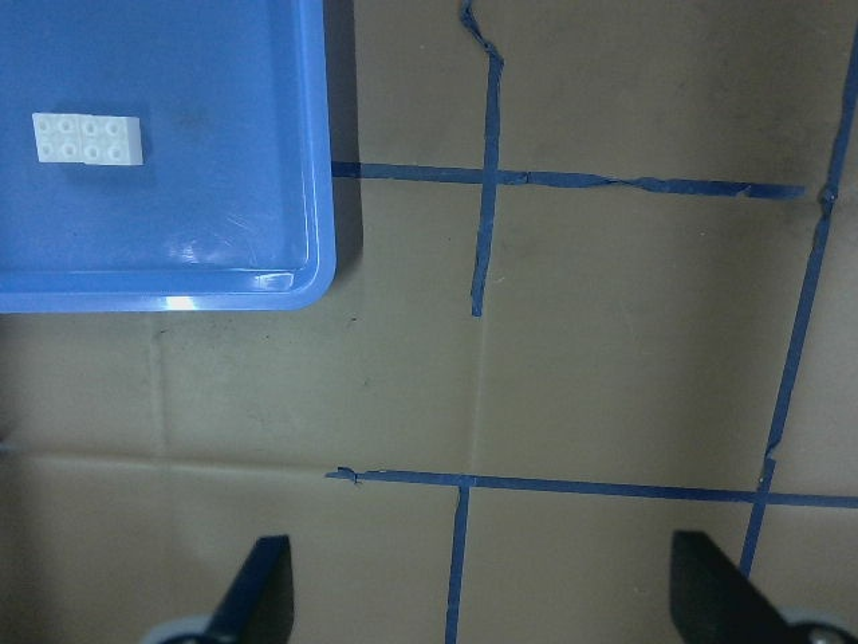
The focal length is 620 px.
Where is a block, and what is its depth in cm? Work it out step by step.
Position in the image: (87, 138)
Opposite edges: (86, 163), (88, 114)
Apparent size = √((88 - 86)² + (163 - 114)²) = 49 px
Actual size ≈ 3.3 cm
Distance = focal length · actual size / apparent size = 620 · 3.3 / 49 = 41.8 cm
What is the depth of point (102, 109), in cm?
42.9
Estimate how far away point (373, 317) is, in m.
0.464
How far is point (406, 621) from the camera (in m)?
0.538
